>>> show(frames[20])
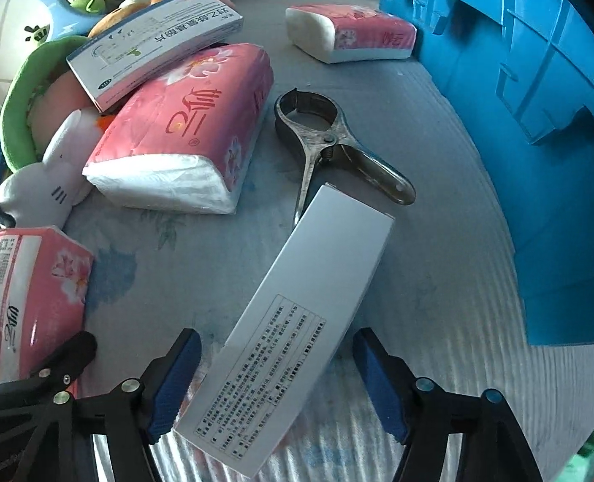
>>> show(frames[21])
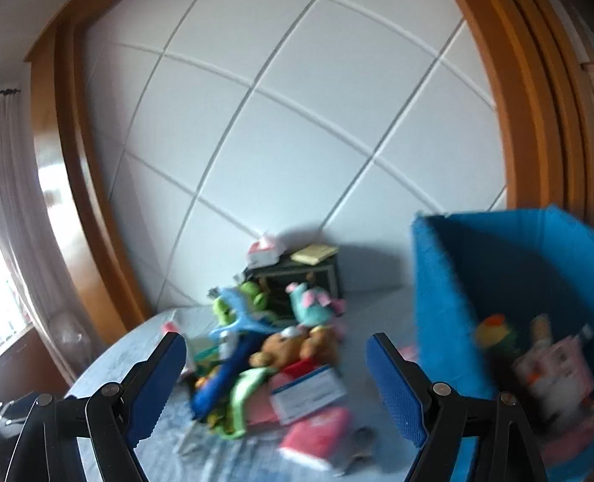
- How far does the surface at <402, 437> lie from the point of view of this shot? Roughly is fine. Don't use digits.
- Three hundred thirty-eight millimetres.
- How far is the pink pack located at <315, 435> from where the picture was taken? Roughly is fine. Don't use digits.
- Three hundred forty-six millimetres.
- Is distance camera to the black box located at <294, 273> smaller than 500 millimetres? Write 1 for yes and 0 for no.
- 0
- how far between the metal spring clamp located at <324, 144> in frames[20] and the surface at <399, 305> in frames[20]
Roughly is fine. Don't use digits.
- Ninety-five millimetres.
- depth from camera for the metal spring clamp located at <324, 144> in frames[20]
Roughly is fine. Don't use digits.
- One hundred thirty-nine millimetres.
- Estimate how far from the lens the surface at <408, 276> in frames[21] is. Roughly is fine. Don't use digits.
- Eight hundred nineteen millimetres.
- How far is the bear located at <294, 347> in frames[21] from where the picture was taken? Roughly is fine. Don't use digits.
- Five hundred forty-one millimetres.
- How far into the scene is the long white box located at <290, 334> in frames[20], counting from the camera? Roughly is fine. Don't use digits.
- Ninety-six millimetres.
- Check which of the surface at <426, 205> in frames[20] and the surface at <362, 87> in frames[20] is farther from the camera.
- The surface at <362, 87> in frames[20].
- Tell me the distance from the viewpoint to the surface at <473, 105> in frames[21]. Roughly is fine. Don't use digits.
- Five hundred ninety-seven millimetres.
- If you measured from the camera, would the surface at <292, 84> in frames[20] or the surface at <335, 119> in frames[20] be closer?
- The surface at <335, 119> in frames[20].
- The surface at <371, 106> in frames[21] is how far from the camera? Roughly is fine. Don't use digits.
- Six hundred seventy-six millimetres.
